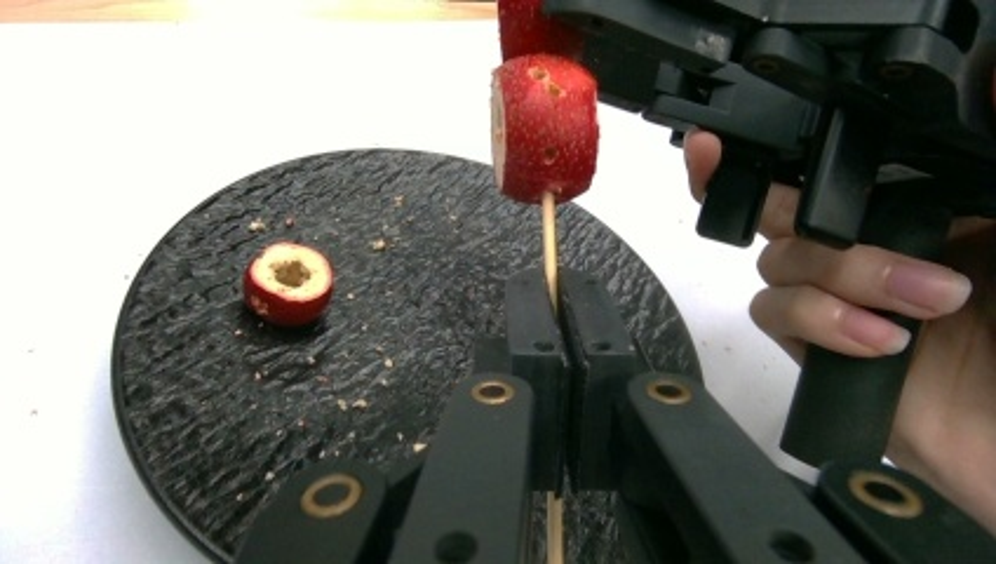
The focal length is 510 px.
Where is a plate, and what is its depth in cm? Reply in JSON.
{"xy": [402, 236], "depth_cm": 23.2}
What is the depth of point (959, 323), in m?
0.14
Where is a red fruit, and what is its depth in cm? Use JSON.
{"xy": [541, 130], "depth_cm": 9.0}
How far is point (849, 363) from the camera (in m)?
0.14
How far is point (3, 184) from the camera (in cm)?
20.6
